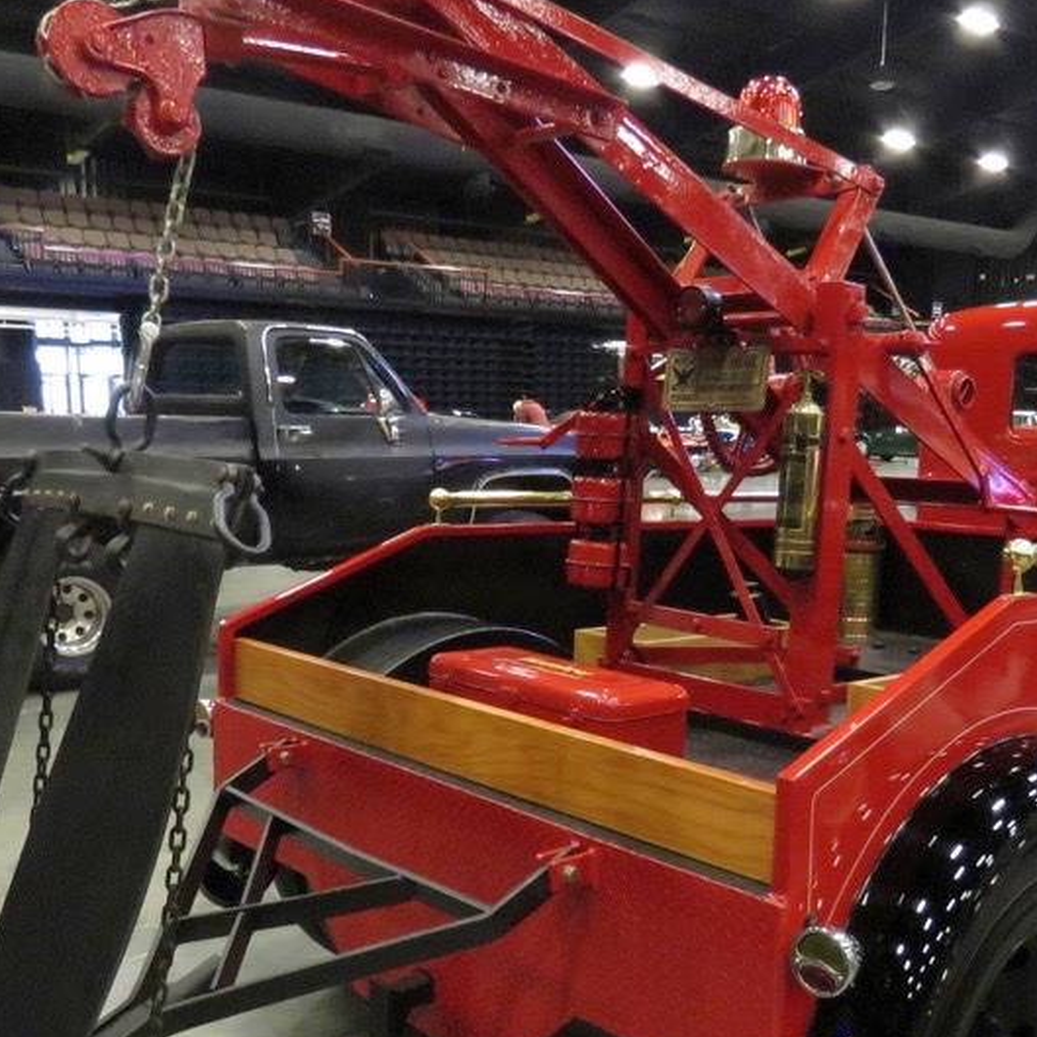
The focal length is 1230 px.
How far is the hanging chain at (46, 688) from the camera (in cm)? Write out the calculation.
Endpoints: (52, 594), (40, 803)
Physical span ≈ 31.3 cm
Apparent span = √((52 − 40)² + (803 − 594)²) = 209 px
Depth = focal length × physical span / apparent span = 1230 × 31.3 / 209 = 184.2 cm
